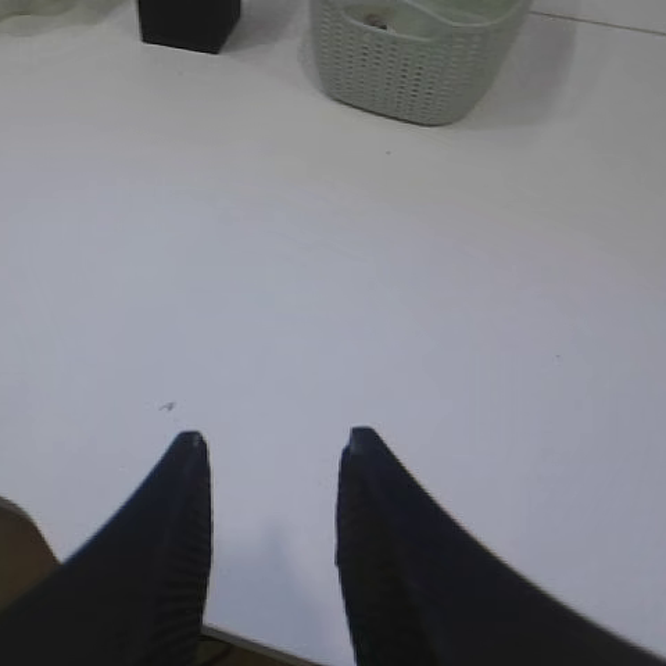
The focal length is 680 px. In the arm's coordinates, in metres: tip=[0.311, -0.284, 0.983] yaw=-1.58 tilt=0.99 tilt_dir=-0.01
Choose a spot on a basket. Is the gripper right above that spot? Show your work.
Basket: at (418, 61)
Spot straight below the gripper: (260, 624)
Error right in the picture: about 0.111 m
Error up in the picture: about 0.355 m
Picture right, in the arm's axes = (cos(yaw), sin(yaw)) = (cos(-1.58), sin(-1.58)) = (-0.009, -1.000)
Picture up, in the arm's axes = (-sin(yaw), cos(yaw)) = (1.000, -0.009)
Move = error right * picture right + error up * picture up = 0.111 * (-0.009, -1.000) + 0.355 * (1.000, -0.009) = (0.354, -0.114) m
Goal = tip + move = (0.311, -0.284) + (0.354, -0.114) = (0.665, -0.398) m
Distance to move = sqrt(0.354^2 + (-0.114)^2) = 0.372 m
Lined up (within 0.02 m)? 0.372 >= 0.02, so no
